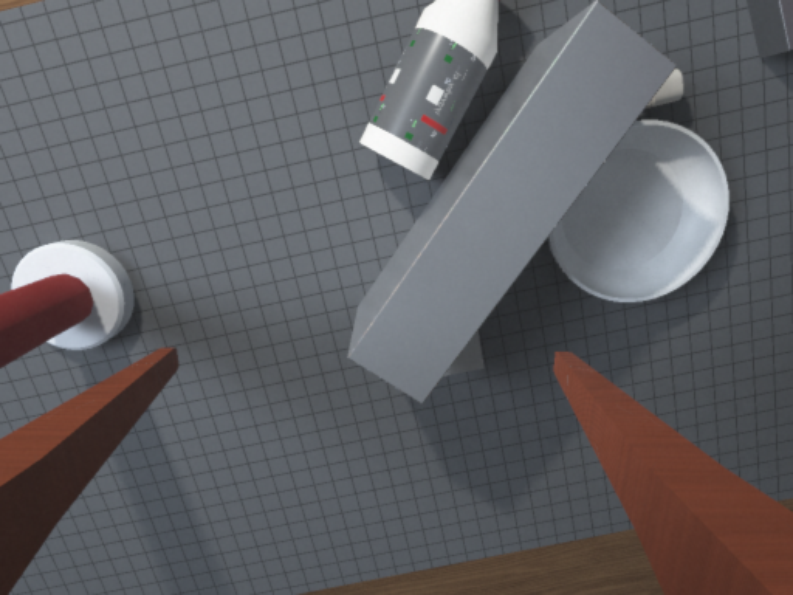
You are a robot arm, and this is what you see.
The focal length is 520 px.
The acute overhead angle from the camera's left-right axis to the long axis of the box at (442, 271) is 56 degrees.
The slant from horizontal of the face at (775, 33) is 90 degrees.
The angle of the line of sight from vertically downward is 15 degrees.
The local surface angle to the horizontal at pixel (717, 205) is 78 degrees.
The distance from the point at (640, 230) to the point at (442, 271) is 210 millimeters.
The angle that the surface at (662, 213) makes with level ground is 0 degrees.
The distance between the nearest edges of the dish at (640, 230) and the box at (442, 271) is 7 millimeters.
